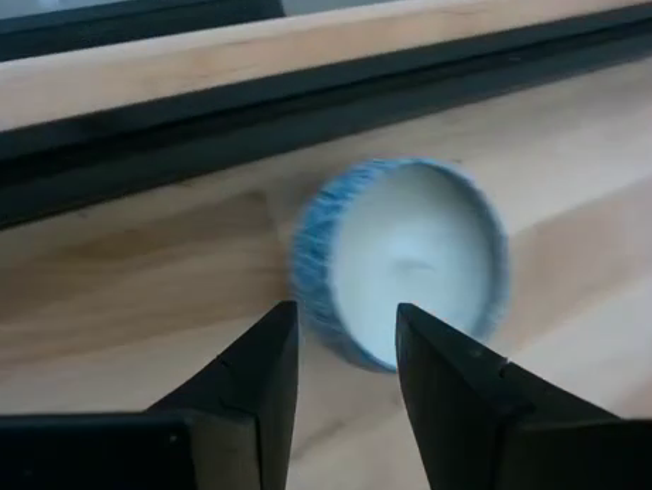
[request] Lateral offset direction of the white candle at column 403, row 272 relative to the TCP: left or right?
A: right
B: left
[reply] A
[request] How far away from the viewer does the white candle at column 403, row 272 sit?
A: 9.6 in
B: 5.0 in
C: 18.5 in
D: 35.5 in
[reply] B
